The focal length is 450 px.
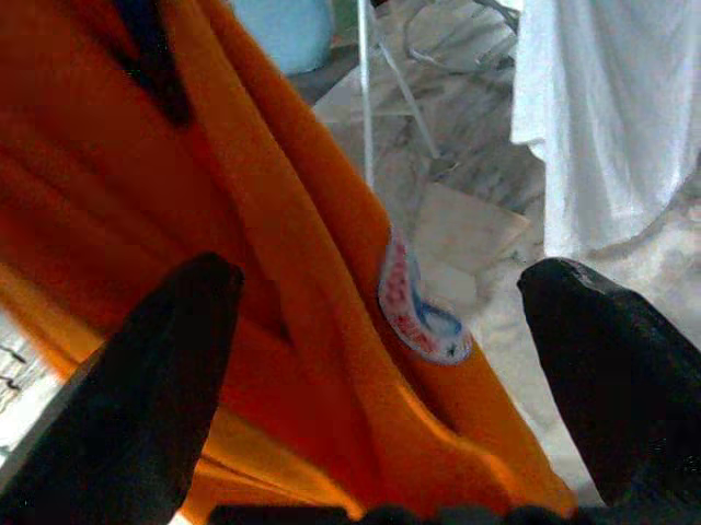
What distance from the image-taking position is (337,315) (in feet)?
0.341

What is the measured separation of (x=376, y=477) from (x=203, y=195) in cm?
8.3

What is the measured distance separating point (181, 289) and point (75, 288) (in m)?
0.025

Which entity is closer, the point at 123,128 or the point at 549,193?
the point at 123,128

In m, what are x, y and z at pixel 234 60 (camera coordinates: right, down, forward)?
(-0.024, -0.042, 0.095)

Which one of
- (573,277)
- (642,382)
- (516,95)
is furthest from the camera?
(516,95)

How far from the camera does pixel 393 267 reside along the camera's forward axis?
107mm

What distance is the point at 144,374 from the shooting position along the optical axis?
0.200ft

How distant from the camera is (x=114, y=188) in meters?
0.097

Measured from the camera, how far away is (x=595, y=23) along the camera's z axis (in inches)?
24.86

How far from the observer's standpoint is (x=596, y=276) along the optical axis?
3.40 inches

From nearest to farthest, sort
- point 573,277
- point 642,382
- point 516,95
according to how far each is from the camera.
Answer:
point 642,382, point 573,277, point 516,95

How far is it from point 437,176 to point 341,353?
3.521 feet

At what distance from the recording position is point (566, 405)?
0.082 m

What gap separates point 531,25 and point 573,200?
31.3 centimetres

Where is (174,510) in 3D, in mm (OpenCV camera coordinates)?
(-27, 39, 68)

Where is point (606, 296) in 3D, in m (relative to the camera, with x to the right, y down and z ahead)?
(0.044, 0.007, 0.076)

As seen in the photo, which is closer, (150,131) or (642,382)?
(642,382)

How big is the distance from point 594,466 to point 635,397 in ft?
0.053

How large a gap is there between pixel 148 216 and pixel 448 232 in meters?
0.946

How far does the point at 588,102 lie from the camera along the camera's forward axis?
690mm

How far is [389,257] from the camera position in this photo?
0.352ft

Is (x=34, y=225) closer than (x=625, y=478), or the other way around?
(x=625, y=478)
